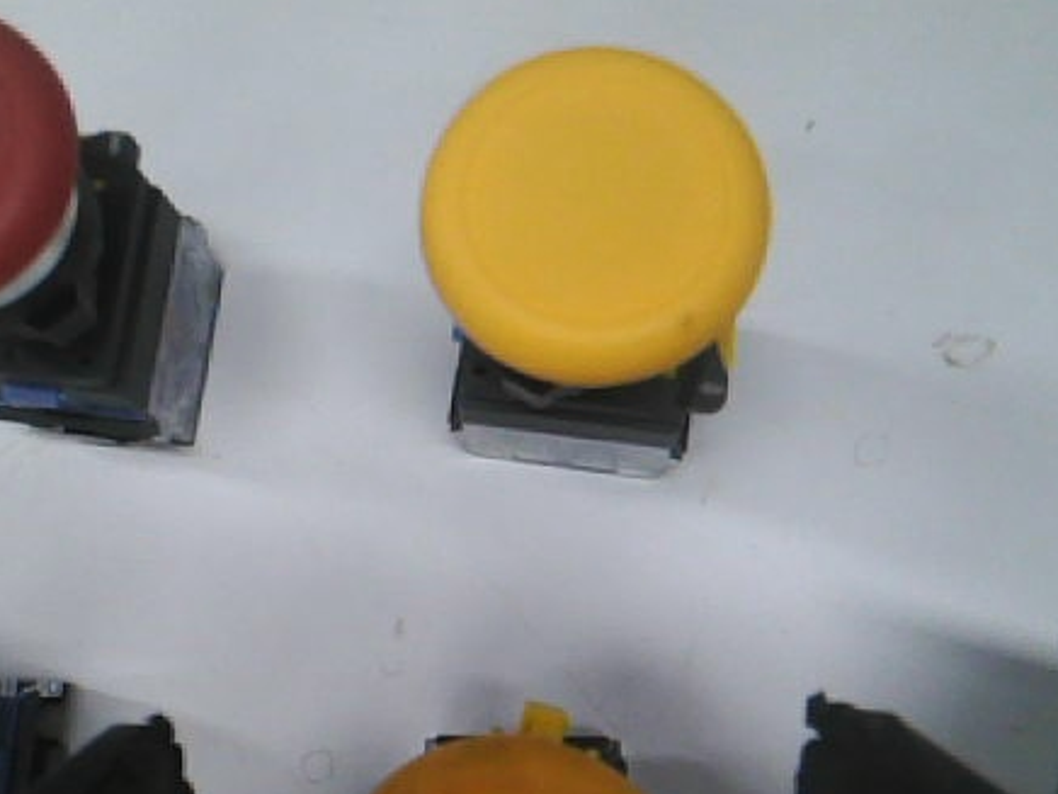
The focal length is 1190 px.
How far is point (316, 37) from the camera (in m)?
0.216
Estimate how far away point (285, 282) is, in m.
0.209
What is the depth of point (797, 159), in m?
0.208
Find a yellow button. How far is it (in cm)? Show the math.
Position in the image: (595, 205)
Endpoints: (423, 217), (768, 217)
Apparent span = 768 − 423 = 345 px
Actual span ≈ 3.8 cm
Depth = focal length × actual span ÷ apparent span = 1190 × 3.8 ÷ 345 = 13.1 cm
